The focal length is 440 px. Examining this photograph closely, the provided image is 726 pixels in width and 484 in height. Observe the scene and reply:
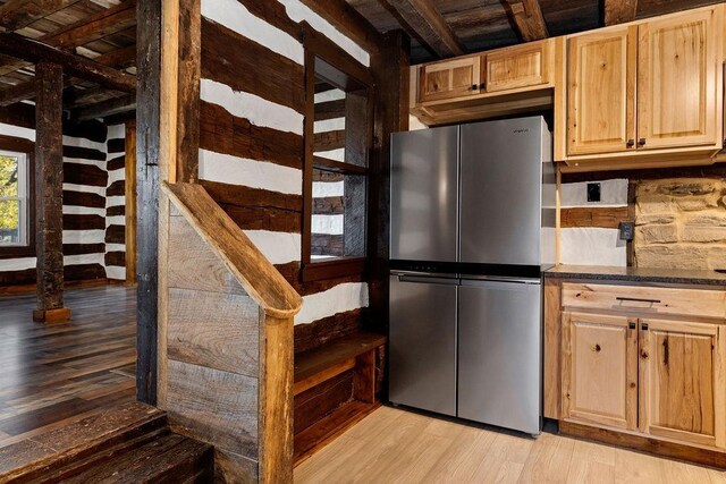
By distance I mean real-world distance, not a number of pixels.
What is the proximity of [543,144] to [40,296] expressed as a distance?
14.3ft

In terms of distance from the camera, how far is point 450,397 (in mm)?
2684

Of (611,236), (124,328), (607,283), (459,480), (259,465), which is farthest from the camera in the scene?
(124,328)

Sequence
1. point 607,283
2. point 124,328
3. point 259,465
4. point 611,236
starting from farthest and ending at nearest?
point 124,328 > point 611,236 > point 607,283 > point 259,465

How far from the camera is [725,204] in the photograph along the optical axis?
2629mm

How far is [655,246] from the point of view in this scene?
9.16ft

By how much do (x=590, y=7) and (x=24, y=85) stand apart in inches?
215

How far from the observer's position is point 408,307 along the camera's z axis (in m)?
2.87

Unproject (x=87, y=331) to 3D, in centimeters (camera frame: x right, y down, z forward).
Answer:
(-229, 75, 363)

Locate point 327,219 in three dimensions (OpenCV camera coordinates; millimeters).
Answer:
(-305, -194, 3729)

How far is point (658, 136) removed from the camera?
8.01 feet

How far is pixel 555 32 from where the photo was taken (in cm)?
301

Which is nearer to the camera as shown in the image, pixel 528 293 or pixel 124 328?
pixel 528 293

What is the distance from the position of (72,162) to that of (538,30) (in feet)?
21.0

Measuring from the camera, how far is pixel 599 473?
83.6 inches

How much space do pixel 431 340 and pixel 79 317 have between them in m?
3.43

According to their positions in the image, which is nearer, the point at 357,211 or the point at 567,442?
the point at 567,442

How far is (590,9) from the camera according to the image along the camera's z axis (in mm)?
2660

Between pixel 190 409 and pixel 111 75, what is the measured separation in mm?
3907

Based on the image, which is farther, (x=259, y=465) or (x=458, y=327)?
(x=458, y=327)

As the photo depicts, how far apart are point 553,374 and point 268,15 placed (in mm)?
2507

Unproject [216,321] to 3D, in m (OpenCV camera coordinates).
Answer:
(-0.50, 0.27, 1.48)

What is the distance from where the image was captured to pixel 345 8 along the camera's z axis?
2721 millimetres
